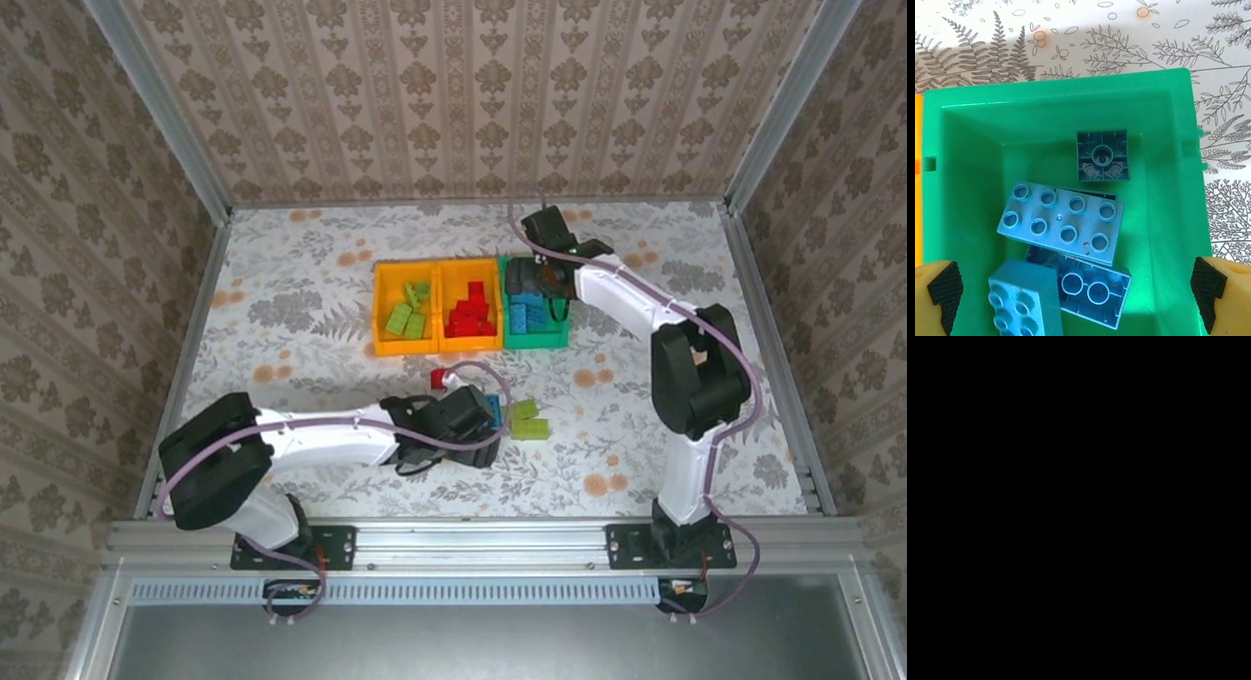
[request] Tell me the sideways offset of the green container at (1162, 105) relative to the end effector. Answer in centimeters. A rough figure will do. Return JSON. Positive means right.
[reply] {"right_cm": 4}
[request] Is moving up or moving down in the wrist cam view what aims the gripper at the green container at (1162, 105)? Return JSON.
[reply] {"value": "up"}
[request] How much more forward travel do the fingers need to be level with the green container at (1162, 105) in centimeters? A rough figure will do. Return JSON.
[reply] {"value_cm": 6}
